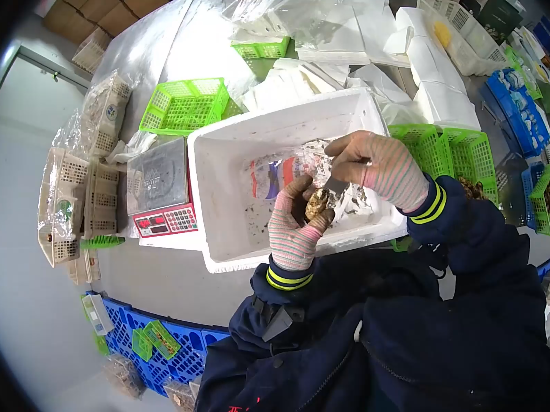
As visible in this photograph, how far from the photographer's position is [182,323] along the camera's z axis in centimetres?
148.2

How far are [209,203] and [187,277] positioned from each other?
1.249m

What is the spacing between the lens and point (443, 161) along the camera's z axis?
0.474 metres

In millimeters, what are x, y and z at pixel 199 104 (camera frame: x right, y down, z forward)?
(-299, -393, 720)

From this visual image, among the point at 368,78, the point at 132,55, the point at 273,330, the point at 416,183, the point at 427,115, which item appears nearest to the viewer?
the point at 416,183

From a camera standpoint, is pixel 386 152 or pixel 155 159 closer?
pixel 386 152

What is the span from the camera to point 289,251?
0.264 metres

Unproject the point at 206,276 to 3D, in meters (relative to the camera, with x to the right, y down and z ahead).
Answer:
(-0.509, 0.521, 1.445)

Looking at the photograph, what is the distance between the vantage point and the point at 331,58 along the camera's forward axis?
2.029 feet

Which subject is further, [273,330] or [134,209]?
[134,209]

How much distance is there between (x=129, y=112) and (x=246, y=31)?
686mm

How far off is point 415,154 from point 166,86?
0.959m

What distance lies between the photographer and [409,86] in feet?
1.856

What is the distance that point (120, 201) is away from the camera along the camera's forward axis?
776mm

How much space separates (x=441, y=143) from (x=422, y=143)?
77mm

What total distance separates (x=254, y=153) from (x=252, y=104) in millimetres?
199

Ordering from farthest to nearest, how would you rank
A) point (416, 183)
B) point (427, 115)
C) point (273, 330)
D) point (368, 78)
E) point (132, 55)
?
point (132, 55) → point (368, 78) → point (427, 115) → point (273, 330) → point (416, 183)

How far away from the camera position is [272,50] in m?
0.622

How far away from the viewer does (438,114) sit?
482 mm

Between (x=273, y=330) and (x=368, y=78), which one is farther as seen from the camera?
(x=368, y=78)

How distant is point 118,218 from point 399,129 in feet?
3.703

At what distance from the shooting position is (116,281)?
1.527 meters

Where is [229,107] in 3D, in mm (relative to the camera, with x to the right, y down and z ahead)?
(-167, -354, 696)
